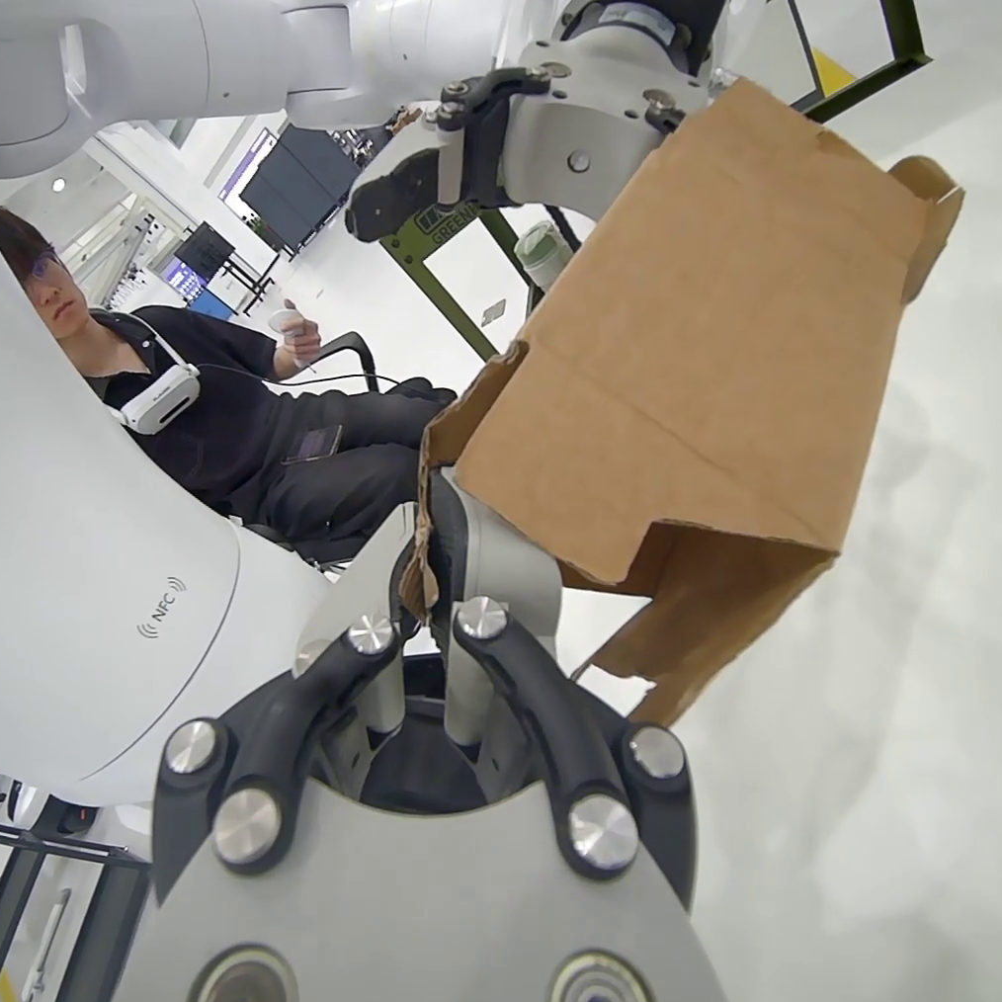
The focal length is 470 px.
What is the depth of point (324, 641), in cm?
8.5
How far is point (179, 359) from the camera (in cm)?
91.3
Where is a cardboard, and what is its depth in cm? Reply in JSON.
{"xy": [677, 422], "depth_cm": 10.3}
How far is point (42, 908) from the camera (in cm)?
183.8
